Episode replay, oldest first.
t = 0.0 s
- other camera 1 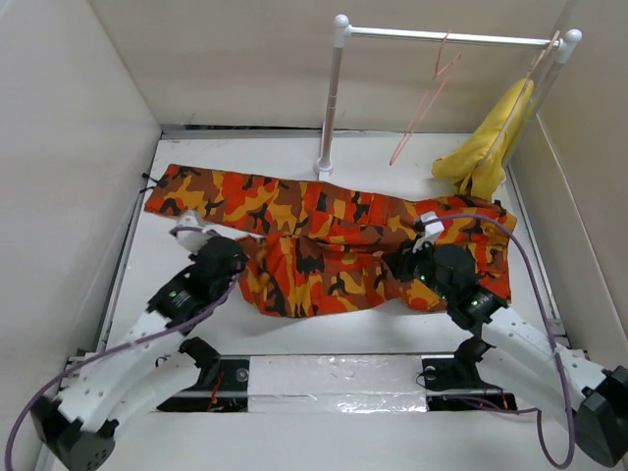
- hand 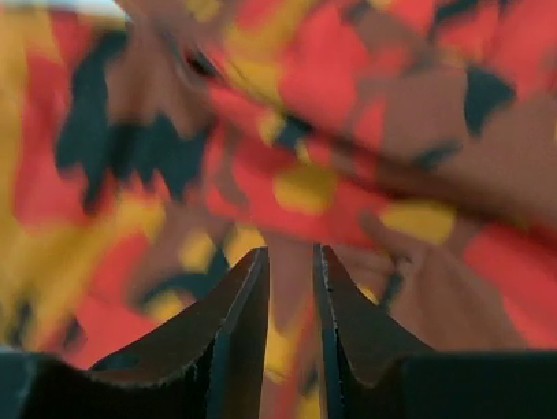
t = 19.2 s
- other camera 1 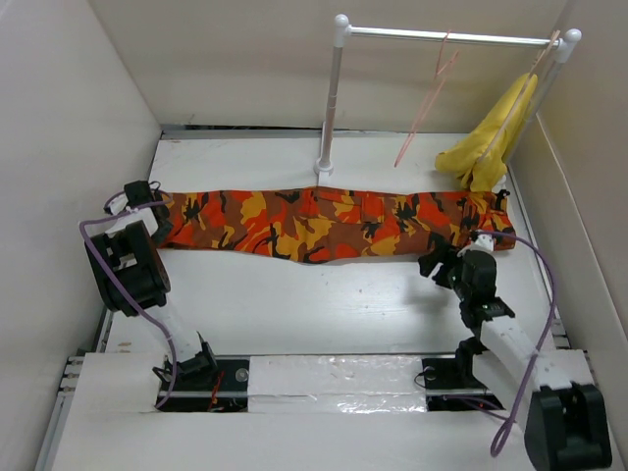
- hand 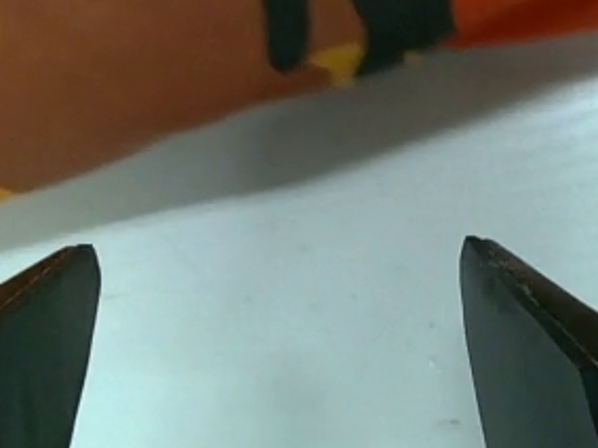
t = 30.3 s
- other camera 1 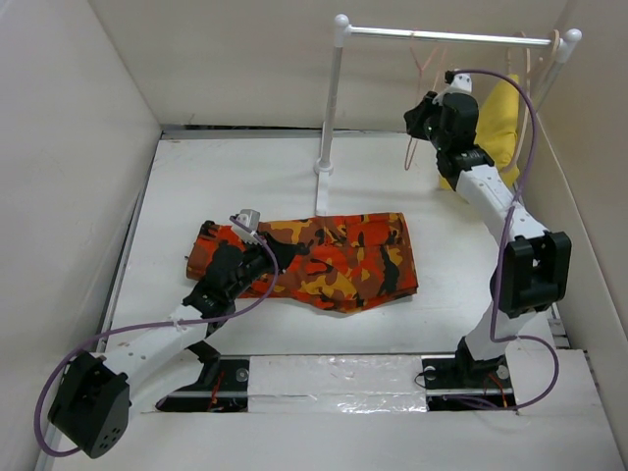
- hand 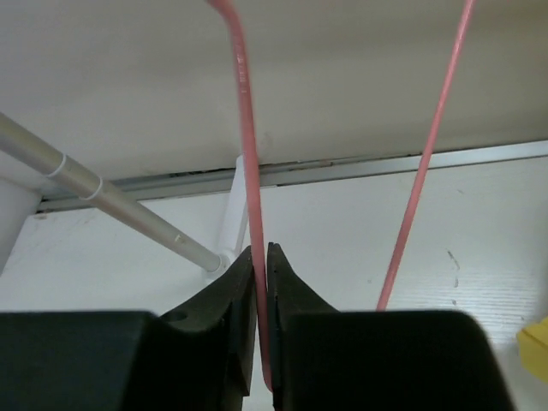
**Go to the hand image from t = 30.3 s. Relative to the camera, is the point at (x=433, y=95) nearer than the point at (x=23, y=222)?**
yes

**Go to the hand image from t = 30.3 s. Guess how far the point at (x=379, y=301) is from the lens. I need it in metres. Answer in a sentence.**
It's 0.380m away.

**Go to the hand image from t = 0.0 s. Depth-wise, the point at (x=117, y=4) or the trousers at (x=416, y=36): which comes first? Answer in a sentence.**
The trousers at (x=416, y=36) are closest.

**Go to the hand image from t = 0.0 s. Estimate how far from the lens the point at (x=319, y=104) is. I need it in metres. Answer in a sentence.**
Its depth is about 0.263m.

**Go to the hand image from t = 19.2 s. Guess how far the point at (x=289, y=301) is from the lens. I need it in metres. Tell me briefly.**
Roughly 0.211m from the viewpoint.

